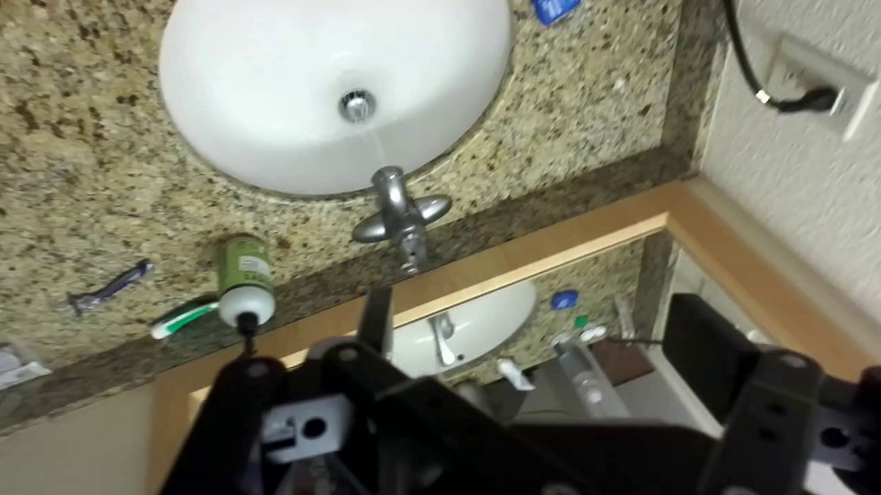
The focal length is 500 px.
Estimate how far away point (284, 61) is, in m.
0.565
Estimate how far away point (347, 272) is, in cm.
78.2
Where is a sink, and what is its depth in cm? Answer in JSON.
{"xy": [296, 76], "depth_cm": 58.0}
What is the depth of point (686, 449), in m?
0.089
